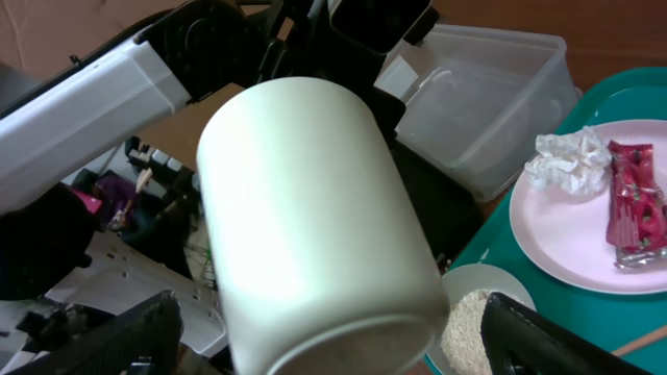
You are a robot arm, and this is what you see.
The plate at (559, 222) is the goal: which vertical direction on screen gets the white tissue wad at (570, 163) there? down
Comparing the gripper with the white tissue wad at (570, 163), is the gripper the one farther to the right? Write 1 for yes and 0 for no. 0
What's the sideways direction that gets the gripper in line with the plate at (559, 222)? right
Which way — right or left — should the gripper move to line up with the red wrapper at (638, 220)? right
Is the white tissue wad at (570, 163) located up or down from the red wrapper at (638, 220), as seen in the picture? up
